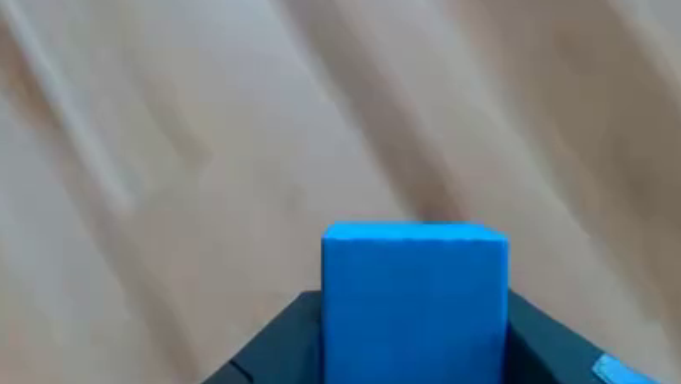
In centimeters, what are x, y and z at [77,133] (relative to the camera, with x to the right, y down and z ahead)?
(-9.5, -2.1, 20.0)

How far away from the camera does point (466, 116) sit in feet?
0.578

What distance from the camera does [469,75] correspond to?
0.177m

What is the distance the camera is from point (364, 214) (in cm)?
18.0

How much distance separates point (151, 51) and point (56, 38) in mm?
38

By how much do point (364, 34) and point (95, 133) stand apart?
0.332ft

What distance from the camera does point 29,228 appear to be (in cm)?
20.1

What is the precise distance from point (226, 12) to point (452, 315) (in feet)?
0.481

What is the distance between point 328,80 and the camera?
18.4cm

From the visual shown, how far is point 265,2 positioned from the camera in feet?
0.622

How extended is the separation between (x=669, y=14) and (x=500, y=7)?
0.050m

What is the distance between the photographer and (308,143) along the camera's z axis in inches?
7.26

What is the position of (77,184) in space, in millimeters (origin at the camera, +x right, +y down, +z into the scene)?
(-95, -3, 199)

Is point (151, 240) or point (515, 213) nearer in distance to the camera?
point (515, 213)

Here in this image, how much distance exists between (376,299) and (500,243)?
0.067ft

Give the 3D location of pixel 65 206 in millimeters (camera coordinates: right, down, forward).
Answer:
(-99, 5, 199)

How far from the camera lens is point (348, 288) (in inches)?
3.27

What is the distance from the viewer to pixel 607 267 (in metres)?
0.166

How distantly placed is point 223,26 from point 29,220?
0.100 metres

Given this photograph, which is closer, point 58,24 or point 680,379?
point 680,379
